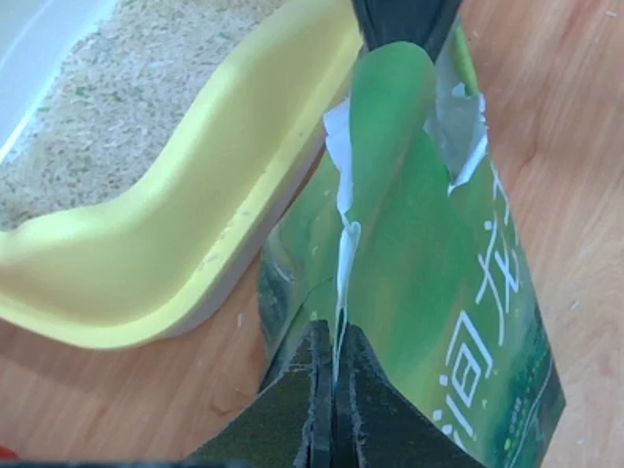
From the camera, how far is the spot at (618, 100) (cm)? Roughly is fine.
46 centimeters
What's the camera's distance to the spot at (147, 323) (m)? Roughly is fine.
0.37 meters
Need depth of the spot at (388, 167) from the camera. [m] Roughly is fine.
0.16 meters
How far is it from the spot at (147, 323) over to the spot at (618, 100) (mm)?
342 millimeters
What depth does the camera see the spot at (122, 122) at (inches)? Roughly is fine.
21 inches
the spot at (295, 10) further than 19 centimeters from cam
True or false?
true
